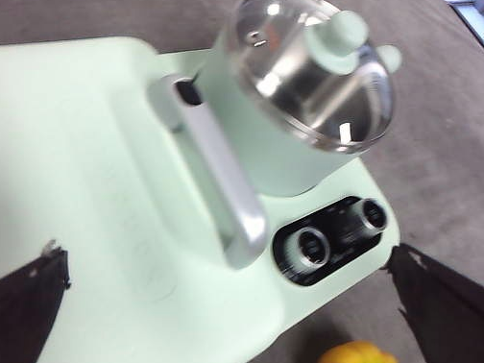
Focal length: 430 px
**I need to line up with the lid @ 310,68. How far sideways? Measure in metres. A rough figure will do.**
0.06 m right.

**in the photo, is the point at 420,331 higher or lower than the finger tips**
Lower.

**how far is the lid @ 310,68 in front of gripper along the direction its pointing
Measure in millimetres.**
About 221 mm.

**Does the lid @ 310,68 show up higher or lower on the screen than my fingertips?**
Higher.

